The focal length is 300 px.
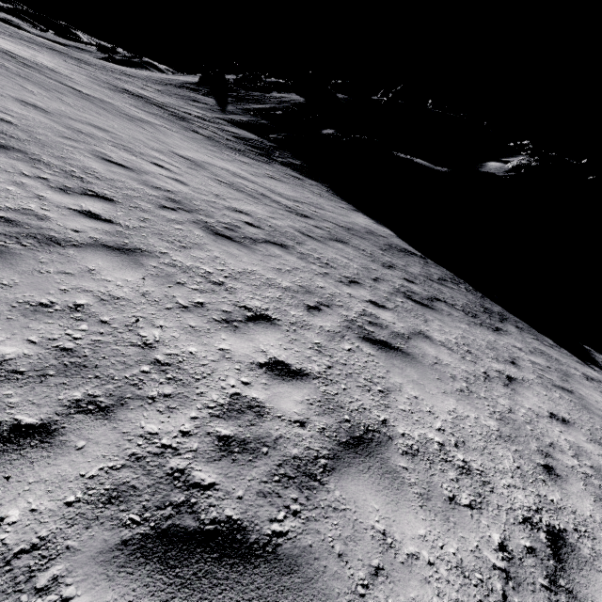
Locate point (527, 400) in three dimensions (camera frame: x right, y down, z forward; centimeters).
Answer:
(452, 198, 601)

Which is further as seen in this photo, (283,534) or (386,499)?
(386,499)

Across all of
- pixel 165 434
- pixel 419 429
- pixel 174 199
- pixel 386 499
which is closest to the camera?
pixel 165 434

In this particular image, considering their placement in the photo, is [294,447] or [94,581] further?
[294,447]

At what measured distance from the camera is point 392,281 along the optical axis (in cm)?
978

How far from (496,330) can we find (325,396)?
8.85 m

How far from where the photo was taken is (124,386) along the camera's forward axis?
2.53 meters

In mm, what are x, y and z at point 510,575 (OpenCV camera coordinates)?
(1774, 2324, 2551)

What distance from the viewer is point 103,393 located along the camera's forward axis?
7.86ft

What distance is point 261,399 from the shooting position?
305cm

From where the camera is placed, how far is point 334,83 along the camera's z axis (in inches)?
1864

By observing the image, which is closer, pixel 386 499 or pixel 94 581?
pixel 94 581

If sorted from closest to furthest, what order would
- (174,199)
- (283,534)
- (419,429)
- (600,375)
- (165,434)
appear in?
(283,534) < (165,434) < (419,429) < (174,199) < (600,375)

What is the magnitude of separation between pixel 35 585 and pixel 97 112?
54.0ft

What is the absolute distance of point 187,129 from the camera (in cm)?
1934

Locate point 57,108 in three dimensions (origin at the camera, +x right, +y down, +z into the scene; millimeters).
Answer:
(-8331, -6590, 10312)

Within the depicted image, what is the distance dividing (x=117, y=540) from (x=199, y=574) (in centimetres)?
50

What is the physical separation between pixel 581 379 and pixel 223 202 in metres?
12.2

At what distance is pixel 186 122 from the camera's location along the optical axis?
69.2 feet

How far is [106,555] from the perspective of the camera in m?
1.62

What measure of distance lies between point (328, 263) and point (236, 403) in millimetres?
6071

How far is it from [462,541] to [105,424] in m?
3.11

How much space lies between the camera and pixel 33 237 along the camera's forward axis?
12.3 ft
